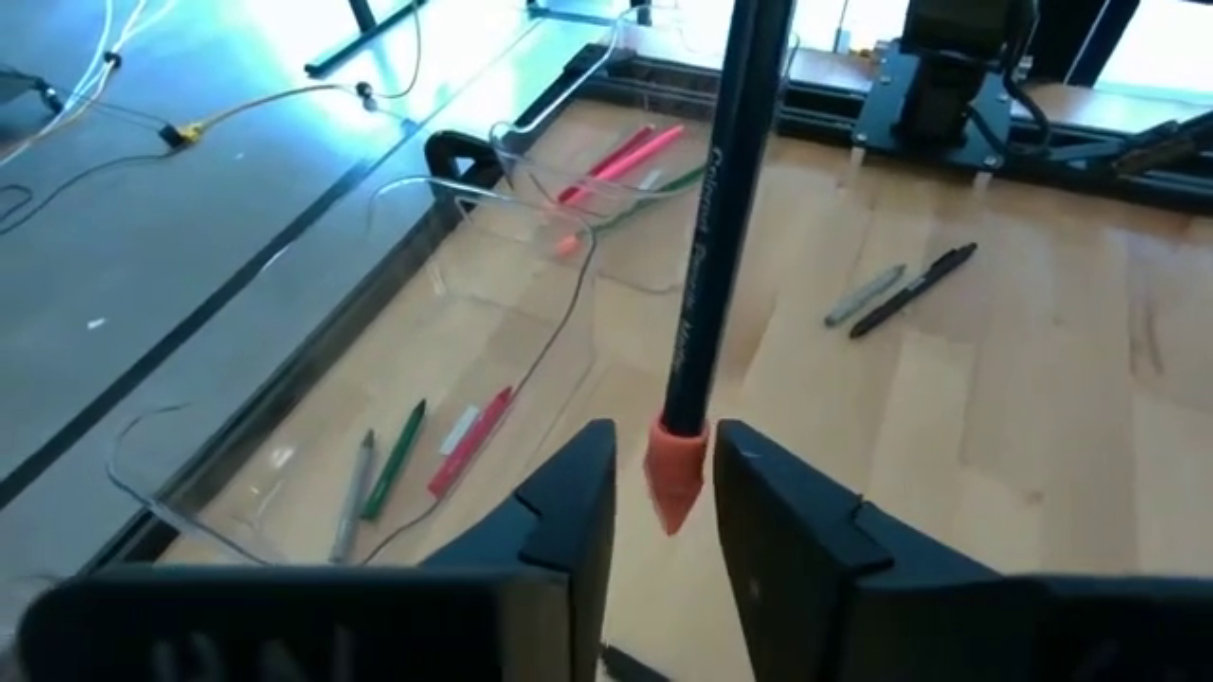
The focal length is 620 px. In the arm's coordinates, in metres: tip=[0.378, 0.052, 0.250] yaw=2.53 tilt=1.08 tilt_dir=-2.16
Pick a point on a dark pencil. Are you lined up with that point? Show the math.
Dark pencil: pixel (721, 211)
Spot straight below the gripper: (668, 454)
Error right in the image ≈ 0.008 m
Error up in the image ≈ 0.018 m
Image right, in the arm's axes = (cos(yaw), sin(yaw)) = (cos(2.53), sin(2.53)) = (-0.819, 0.574)
Image up, in the arm's axes = (-sin(yaw), cos(yaw)) = (-0.574, -0.819)
Move = error right * image right + error up * image up = 0.008 * (-0.819, 0.574) + 0.018 * (-0.574, -0.819) = (-0.017, -0.010) m
Goal = tip + move = (0.378, 0.052) + (-0.017, -0.010) = (0.361, 0.042) m
Distance to move = sqrt((-0.017)^2 + (-0.010)^2) = 0.01972 m
Lined up (within 0.02 m)? 0.01972 < 0.02, so yes
